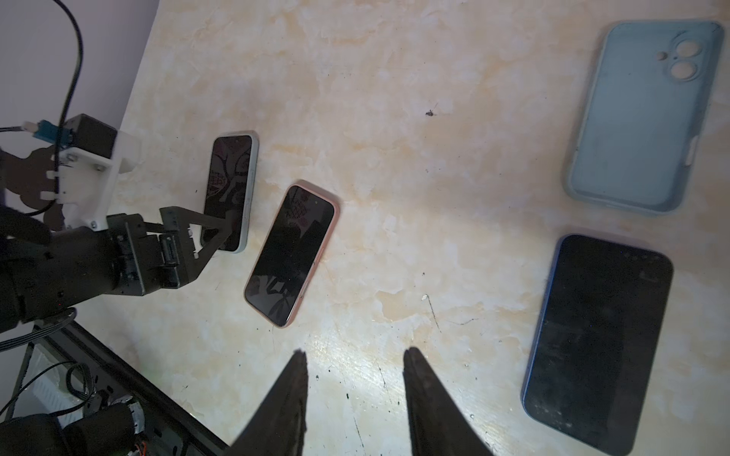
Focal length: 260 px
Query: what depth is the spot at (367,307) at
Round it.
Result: 0.27 m
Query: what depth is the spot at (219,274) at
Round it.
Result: 0.34 m
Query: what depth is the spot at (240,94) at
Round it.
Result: 0.37 m
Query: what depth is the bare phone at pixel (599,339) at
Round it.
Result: 0.20 m
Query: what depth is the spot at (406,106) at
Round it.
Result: 0.29 m
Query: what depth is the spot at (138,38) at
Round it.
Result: 0.51 m
